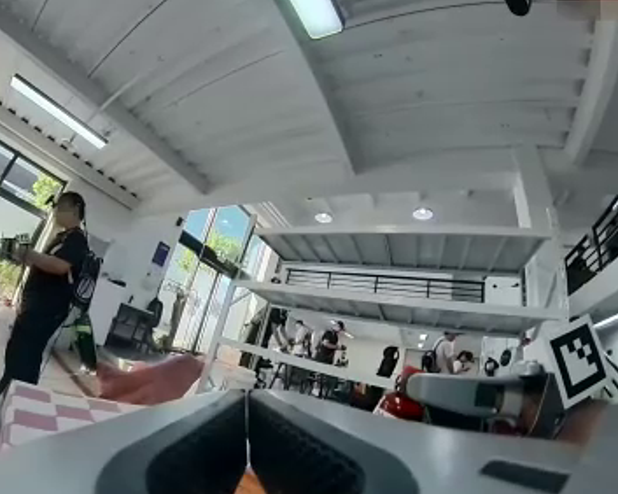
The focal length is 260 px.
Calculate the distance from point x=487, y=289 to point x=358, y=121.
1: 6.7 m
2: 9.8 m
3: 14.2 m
1
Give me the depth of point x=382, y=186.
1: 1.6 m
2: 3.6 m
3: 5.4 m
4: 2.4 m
4
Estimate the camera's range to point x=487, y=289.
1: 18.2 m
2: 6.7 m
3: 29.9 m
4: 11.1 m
2
